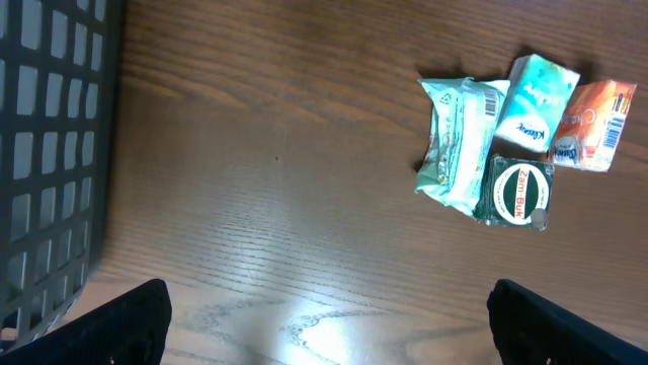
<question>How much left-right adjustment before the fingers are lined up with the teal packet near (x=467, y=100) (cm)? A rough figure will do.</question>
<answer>Around 12cm to the right.</answer>
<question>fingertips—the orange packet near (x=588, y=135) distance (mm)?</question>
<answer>That's about 299mm.</answer>
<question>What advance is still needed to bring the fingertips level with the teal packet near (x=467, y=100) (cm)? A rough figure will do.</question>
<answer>The teal packet near (x=467, y=100): 21cm.</answer>
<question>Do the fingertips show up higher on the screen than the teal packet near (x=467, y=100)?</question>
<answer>No.</answer>
